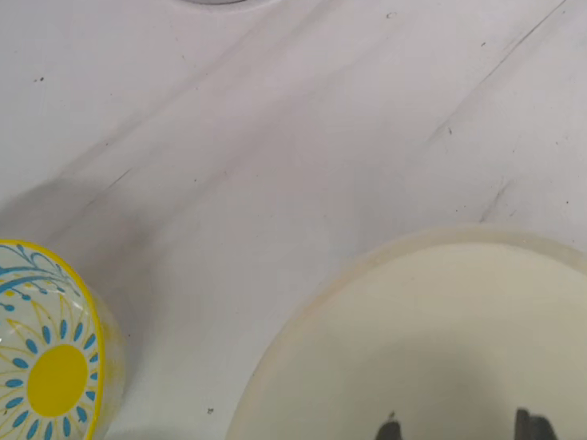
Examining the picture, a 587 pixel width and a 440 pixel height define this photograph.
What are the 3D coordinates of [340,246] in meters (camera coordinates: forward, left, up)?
(0.292, -0.027, -0.013)

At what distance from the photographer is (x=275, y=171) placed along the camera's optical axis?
311 millimetres

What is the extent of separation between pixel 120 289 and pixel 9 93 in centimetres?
14.0

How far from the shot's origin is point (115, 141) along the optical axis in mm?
349

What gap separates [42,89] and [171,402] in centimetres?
19.3

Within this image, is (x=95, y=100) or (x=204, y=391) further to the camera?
(x=95, y=100)

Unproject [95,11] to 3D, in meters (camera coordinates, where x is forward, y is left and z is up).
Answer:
(0.371, 0.118, 0.124)

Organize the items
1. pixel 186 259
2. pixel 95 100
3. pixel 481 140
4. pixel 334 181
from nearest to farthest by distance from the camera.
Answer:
pixel 481 140 → pixel 334 181 → pixel 186 259 → pixel 95 100

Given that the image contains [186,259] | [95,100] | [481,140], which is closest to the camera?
[481,140]

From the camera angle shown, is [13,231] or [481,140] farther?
[13,231]

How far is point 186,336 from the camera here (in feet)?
1.033

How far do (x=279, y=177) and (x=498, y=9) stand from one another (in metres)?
0.153

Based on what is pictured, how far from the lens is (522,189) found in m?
0.260

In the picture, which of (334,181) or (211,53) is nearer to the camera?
(334,181)

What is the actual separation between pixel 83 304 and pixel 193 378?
6.9 centimetres

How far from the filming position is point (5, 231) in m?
0.364

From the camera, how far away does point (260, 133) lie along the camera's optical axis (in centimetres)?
31.8

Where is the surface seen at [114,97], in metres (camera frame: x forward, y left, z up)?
(0.355, 0.100, 0.070)

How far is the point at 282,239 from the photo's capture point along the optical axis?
0.997 ft

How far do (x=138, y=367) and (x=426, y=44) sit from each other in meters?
0.220

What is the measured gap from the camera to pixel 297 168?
1.007 feet

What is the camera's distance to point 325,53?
312 mm
